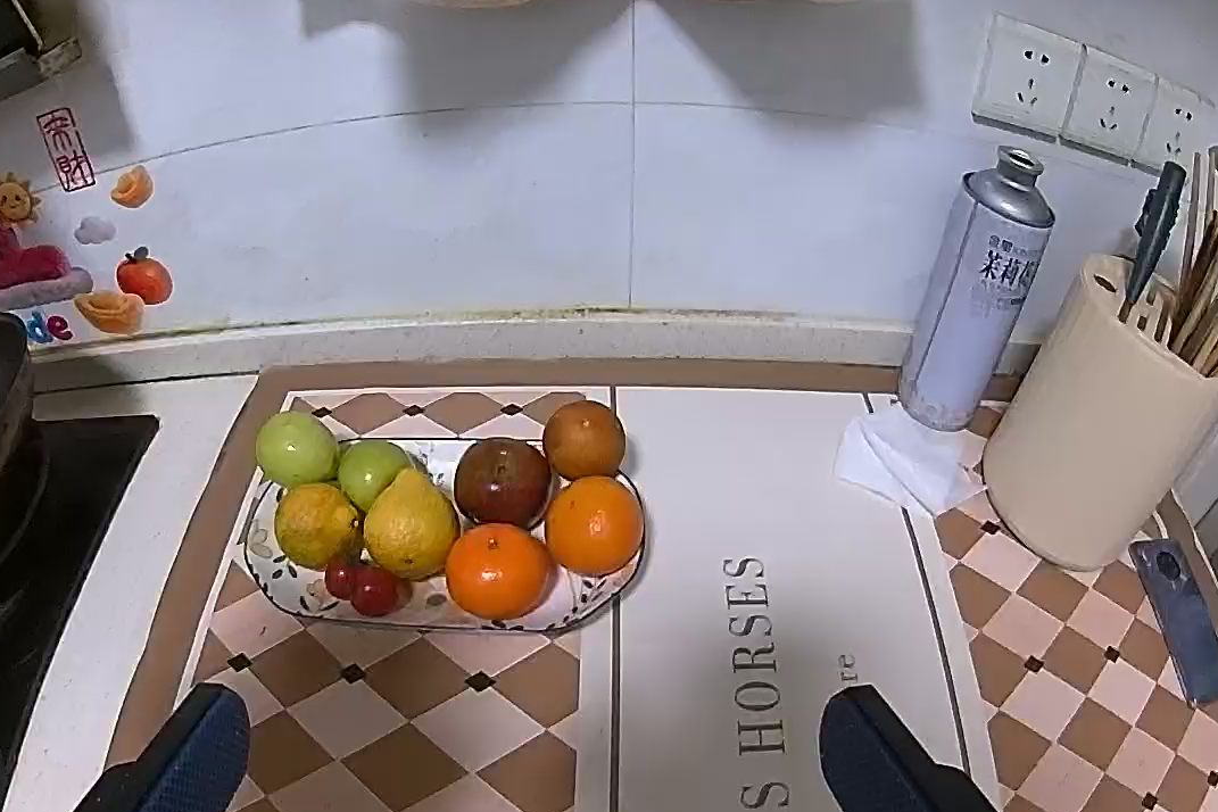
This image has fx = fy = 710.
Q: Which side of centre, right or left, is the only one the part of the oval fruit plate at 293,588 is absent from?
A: right
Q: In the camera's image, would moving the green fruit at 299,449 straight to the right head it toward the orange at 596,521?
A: yes
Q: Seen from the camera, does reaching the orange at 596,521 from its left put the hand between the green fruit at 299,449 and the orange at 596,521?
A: yes
